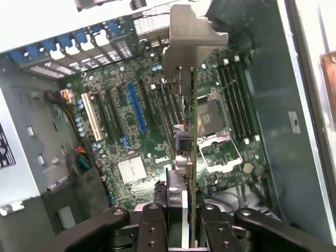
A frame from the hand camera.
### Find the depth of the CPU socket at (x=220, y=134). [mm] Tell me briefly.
About 381 millimeters from the camera.

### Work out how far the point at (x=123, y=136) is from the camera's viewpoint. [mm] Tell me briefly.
The point at (x=123, y=136) sits about 380 millimeters away.

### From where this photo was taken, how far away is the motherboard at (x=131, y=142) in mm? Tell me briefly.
About 383 millimeters.

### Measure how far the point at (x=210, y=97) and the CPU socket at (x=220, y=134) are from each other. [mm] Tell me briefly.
69 millimeters

